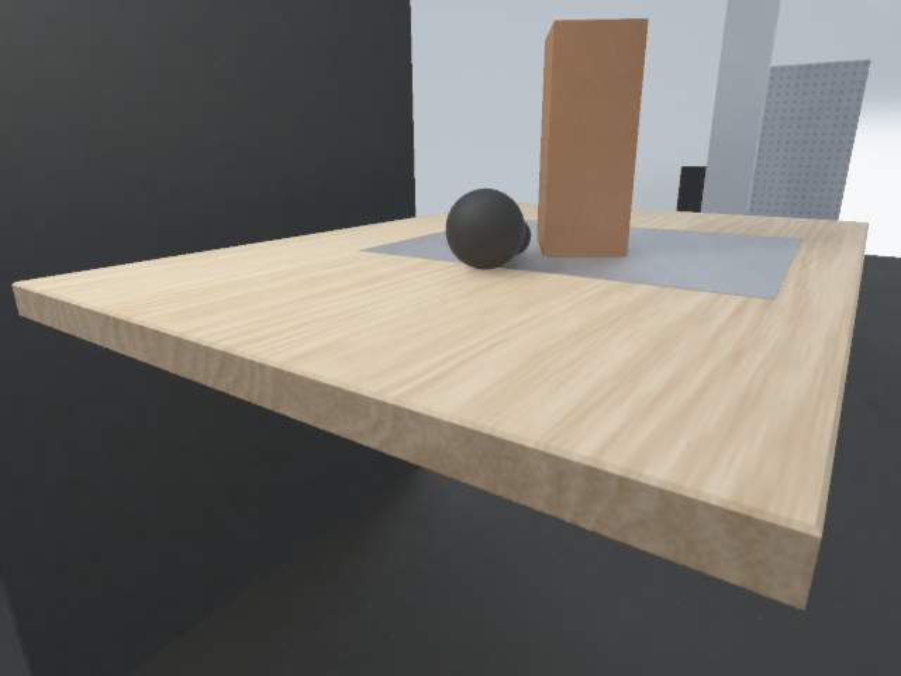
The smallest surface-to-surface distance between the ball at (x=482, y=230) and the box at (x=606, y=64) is 4.7 centimeters.
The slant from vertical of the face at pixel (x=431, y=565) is 90°.
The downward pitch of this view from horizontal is 18°.
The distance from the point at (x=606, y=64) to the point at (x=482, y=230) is 18.7 centimeters.
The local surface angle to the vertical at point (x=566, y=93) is 0°.
